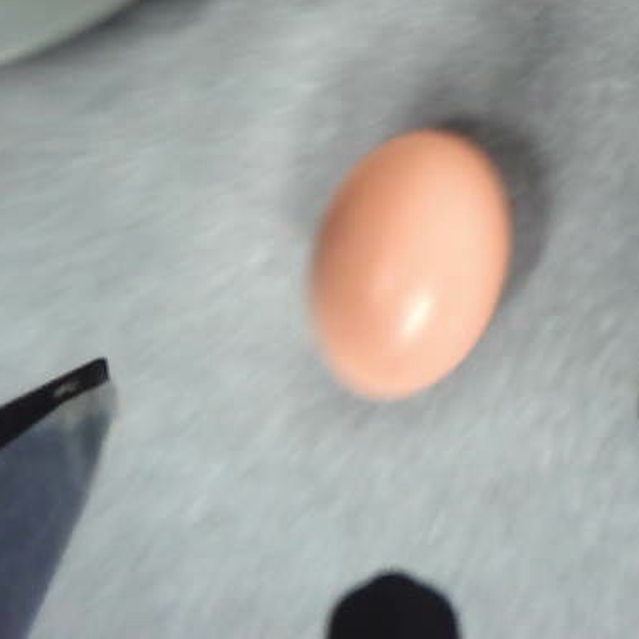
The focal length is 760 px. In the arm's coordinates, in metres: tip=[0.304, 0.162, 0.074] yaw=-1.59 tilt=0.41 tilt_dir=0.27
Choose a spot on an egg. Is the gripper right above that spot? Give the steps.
Egg: at (411, 256)
Where the gripper would land: (396, 355)
Error right in the image ≈ 0.004 m
Error up in the image ≈ 0.021 m
Image right, in the arm's axes = (cos(yaw), sin(yaw)) = (cos(-1.59), sin(-1.59)) = (-0.019, -1.000)
Image up, in the arm's axes = (-sin(yaw), cos(yaw)) = (1.000, -0.019)
Move = error right × image right + error up × image up = 0.004 × (-0.019, -1.000) + 0.021 × (1.000, -0.019) = (0.021, -0.004) m
New position = tip + move = (0.304, 0.162) + (0.021, -0.004) = (0.325, 0.158) m
Length of the move = √(0.021² + (-0.004)²) = 0.021 m
Lined up (within 0.02 m)? 0.021 ≥ 0.02, so no
